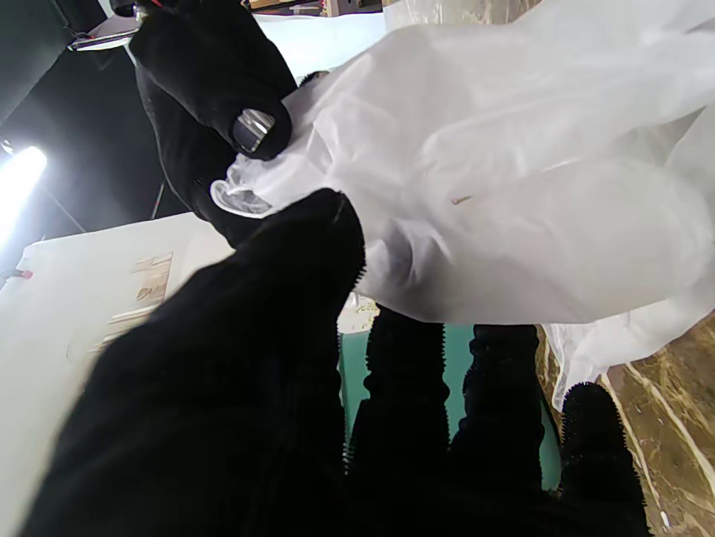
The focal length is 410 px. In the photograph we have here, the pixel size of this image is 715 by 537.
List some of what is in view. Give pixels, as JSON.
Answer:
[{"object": "glove", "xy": [526, 187]}]

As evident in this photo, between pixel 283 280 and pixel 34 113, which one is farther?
pixel 34 113

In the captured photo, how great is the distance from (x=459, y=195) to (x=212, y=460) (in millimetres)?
87

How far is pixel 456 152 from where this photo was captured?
0.361 feet

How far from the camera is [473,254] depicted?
11.1 centimetres

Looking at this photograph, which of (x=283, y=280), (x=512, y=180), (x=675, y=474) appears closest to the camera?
(x=283, y=280)

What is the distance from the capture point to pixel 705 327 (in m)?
0.12

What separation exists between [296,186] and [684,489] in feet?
0.60

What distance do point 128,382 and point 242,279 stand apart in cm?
2.2

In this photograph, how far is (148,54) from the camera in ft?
0.52

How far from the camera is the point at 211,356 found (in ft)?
0.19

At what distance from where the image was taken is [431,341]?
4.68 inches

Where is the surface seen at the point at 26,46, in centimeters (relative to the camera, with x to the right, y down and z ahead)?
(-201.9, -134.9, 255.3)

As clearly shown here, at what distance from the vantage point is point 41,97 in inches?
100.76

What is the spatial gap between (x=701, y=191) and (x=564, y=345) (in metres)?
0.12

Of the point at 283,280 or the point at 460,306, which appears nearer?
the point at 283,280

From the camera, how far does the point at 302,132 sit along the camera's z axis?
0.13 metres

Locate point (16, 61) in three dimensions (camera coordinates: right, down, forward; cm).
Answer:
(-202.4, -122.3, 248.3)
